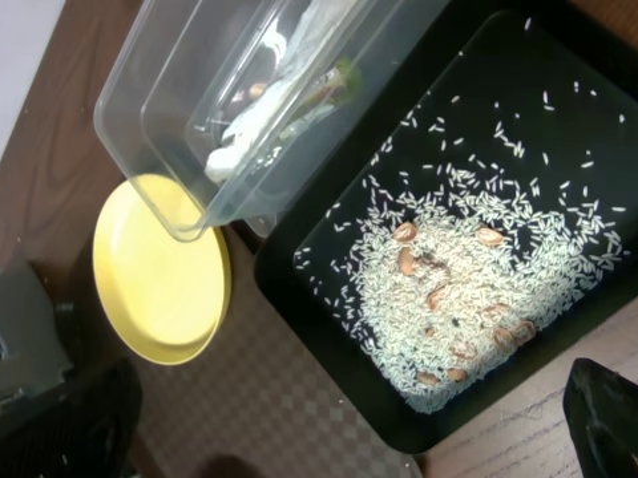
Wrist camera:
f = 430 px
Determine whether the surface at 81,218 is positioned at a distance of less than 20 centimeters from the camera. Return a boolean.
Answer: False
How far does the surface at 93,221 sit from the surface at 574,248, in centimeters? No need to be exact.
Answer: ~48 centimeters
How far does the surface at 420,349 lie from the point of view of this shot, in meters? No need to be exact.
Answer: 0.31 meters, roughly.
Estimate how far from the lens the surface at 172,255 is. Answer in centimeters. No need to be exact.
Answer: Its depth is about 44 centimeters.
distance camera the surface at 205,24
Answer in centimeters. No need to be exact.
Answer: The camera is 31 centimeters from the surface at 205,24.
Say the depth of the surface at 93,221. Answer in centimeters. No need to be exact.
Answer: About 50 centimeters from the camera.
